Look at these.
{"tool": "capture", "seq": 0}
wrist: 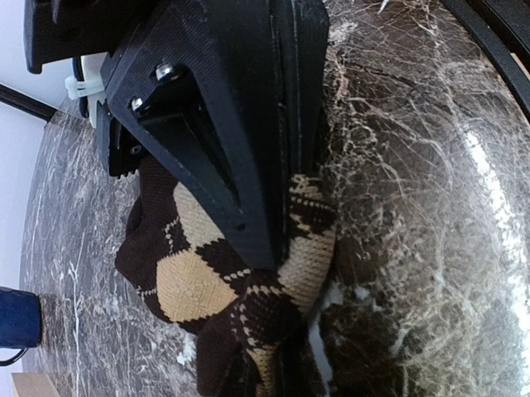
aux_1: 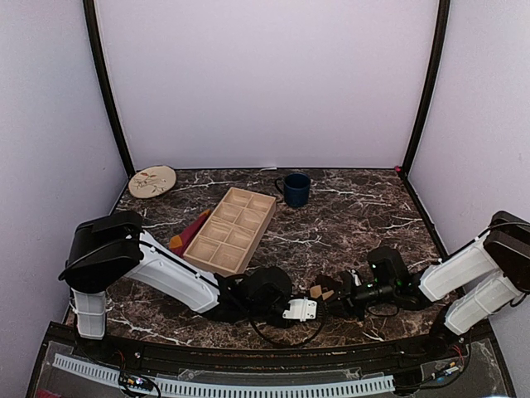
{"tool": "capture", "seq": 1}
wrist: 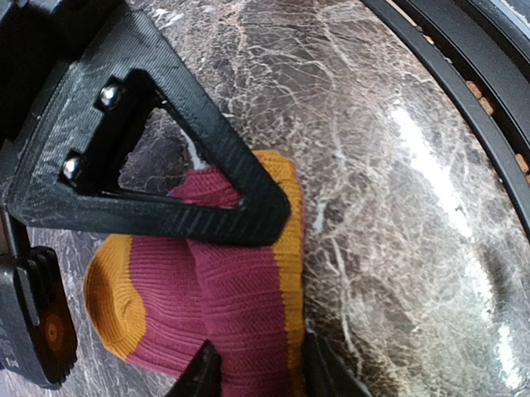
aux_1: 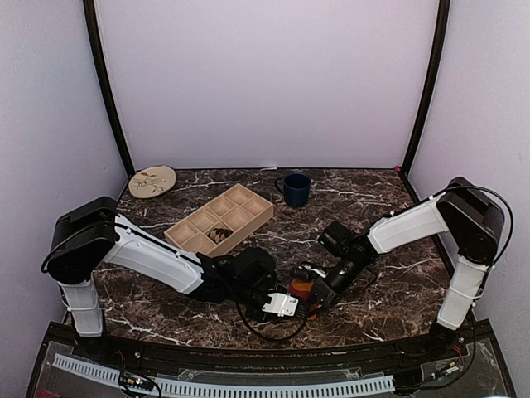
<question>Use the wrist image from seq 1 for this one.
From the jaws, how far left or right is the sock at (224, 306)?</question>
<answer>Close to 0.012m left.</answer>
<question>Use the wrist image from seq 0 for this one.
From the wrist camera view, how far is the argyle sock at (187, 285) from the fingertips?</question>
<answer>The gap is 0.041m.</answer>
